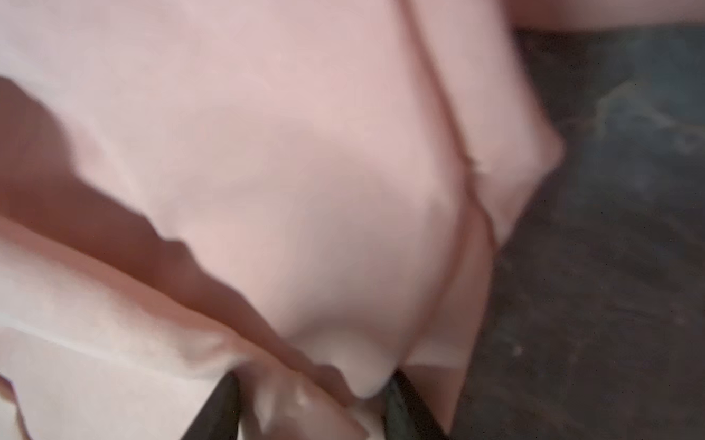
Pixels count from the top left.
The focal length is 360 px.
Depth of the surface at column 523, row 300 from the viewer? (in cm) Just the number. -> 8.8
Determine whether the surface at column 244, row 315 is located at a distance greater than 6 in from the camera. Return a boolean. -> False
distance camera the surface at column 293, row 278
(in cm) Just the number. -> 8.8
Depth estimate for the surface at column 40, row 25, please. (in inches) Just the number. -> 2.8
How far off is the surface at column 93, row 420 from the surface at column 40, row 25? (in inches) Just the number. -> 4.8
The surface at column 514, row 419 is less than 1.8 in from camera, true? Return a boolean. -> False
